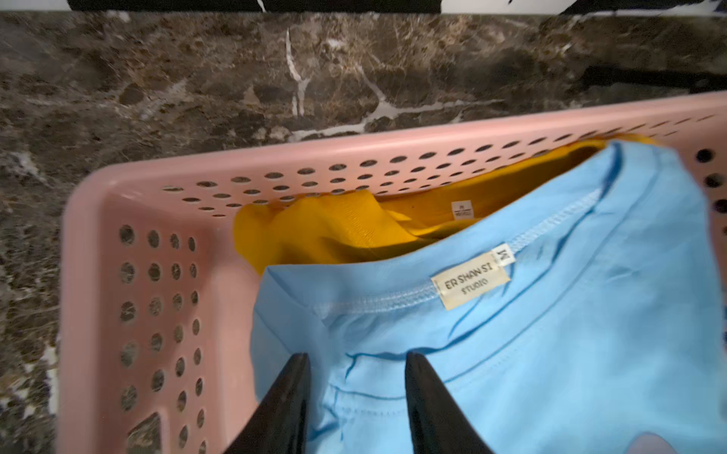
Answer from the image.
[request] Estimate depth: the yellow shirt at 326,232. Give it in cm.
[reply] 13.5 centimeters
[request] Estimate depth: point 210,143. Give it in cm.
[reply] 18.6 centimeters
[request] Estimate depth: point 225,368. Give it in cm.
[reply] 15.8 centimeters
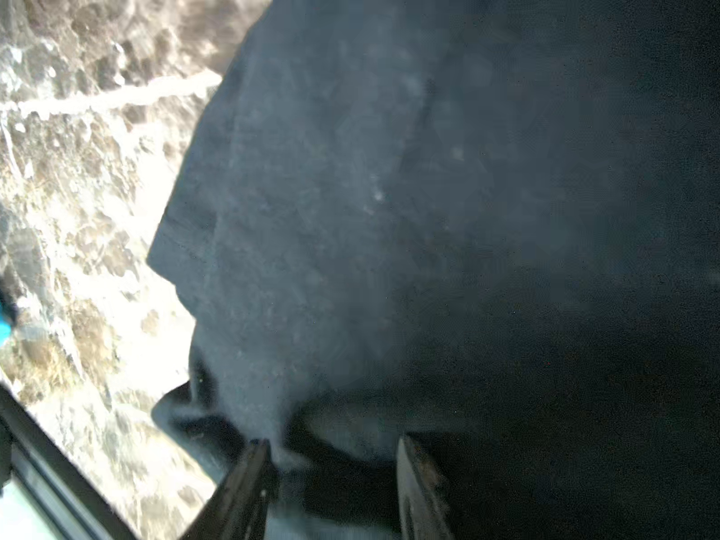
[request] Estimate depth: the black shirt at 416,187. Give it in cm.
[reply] 8.7 centimeters
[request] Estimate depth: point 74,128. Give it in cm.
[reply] 14.3 centimeters
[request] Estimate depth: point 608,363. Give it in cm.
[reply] 7.8 centimeters
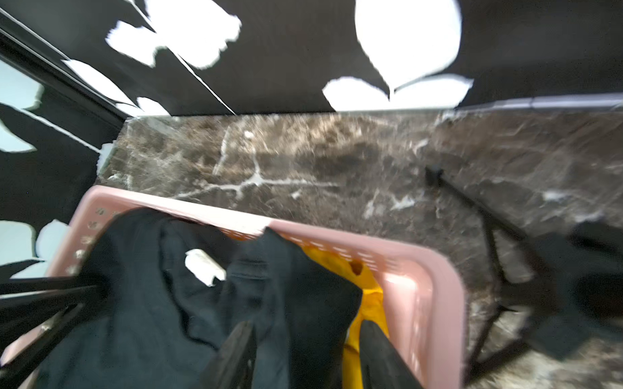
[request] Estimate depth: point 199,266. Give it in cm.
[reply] 17.3 centimeters
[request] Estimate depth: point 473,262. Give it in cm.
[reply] 16.8 centimeters
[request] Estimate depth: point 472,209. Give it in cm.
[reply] 18.1 centimeters
